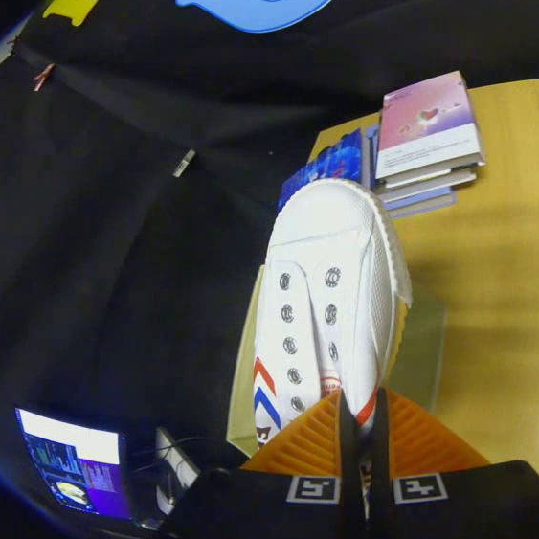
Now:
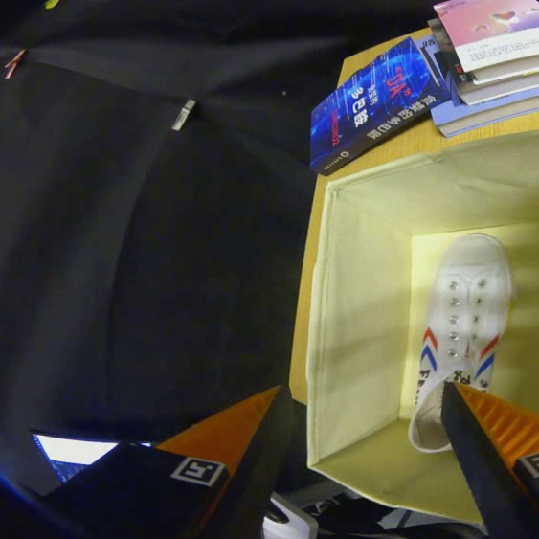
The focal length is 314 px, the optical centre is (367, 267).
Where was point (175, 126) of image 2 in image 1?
[176, 173]
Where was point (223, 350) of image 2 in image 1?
[190, 369]
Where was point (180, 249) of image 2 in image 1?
[166, 280]
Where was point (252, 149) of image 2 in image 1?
[238, 202]
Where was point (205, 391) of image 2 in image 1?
[170, 400]
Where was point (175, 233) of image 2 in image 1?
[164, 266]
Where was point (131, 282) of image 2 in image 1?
[123, 302]
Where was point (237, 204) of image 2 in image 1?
[219, 248]
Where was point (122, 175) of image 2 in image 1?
[126, 210]
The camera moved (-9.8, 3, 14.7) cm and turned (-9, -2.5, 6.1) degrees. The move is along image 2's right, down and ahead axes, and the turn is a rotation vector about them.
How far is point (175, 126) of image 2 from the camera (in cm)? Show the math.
Same point in image 1: (176, 173)
Lens distortion: too large to triangulate
Depth by eye ≈ 66.6 cm
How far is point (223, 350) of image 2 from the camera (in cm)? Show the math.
Same point in image 1: (190, 369)
Lens distortion: too large to triangulate
Depth by eye ≈ 74.3 cm
